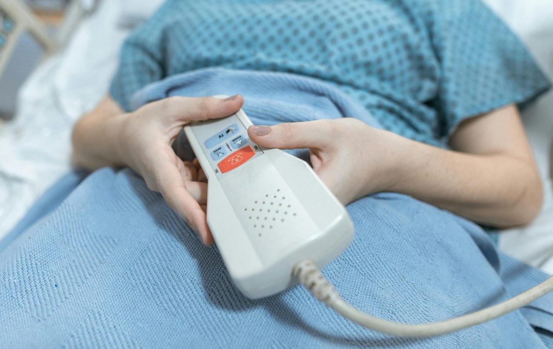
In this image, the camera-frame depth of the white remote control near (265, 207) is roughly 395 mm.
